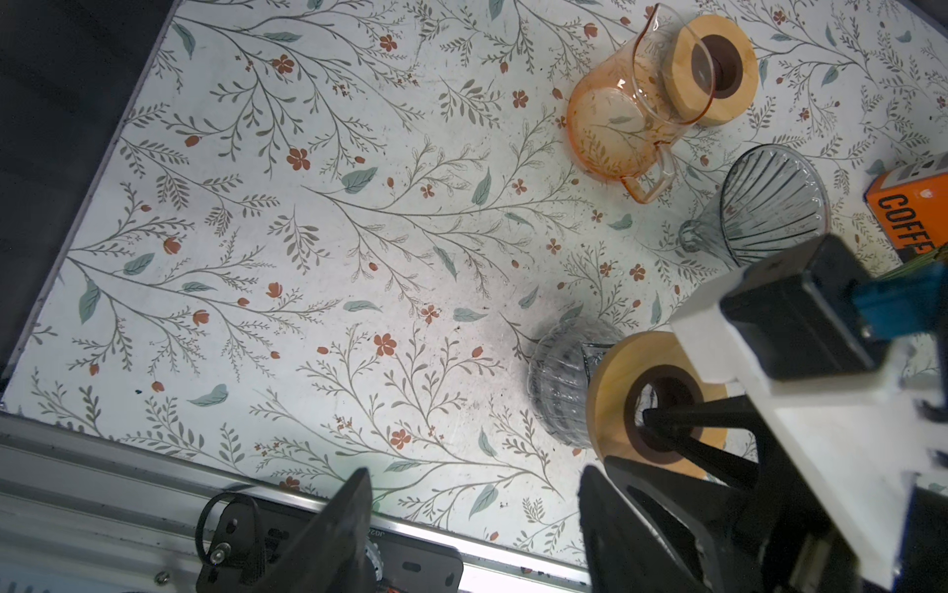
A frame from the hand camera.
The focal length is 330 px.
| the grey ribbed dripper @ column 769, row 205 distance from fingertips | 36.4 centimeters |
